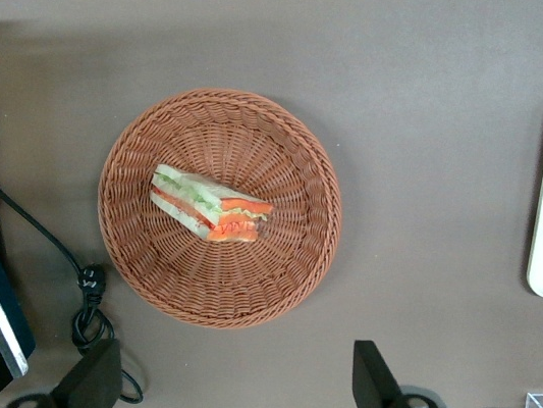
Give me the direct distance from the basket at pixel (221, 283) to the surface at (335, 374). 21.9 cm
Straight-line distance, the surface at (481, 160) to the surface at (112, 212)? 46.2 cm
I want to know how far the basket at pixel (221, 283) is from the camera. 53.2 cm
